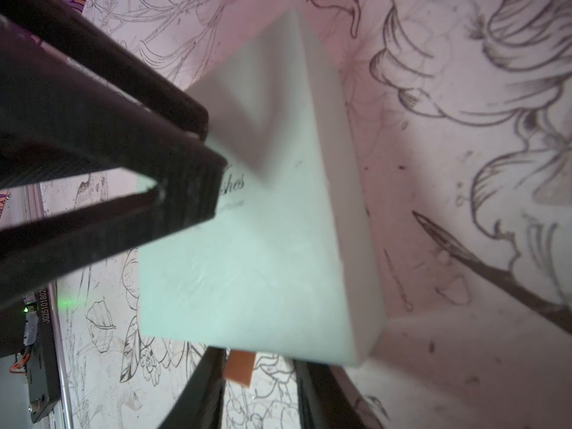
dist point 371,406 to point 397,142 (millimeters): 84
point 185,252 camera range (millimeters): 86
point 396,211 camera depth (millimeters): 86
distance from camera to point 371,406 (millimeters): 86
measured distance point 185,252 to point 396,211 (millimeters): 76
point 474,207 camera distance (millimeters): 76
